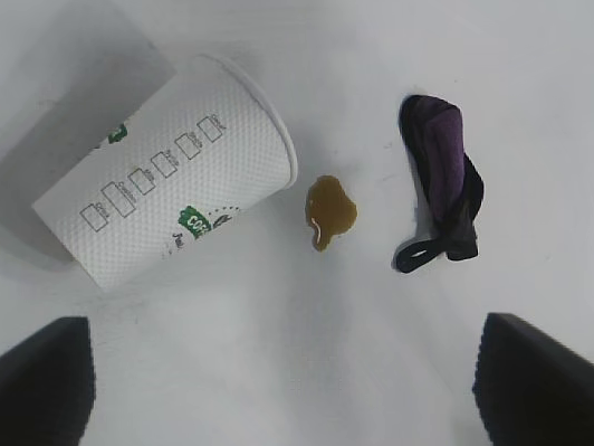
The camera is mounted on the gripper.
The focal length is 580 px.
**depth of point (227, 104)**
27.4 cm.

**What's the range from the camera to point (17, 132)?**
30.0 cm.

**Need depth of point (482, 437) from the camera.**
50.8 cm.

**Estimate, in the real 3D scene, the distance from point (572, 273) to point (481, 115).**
20.2 cm.

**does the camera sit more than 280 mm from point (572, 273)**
Yes.

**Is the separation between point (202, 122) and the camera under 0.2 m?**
No.

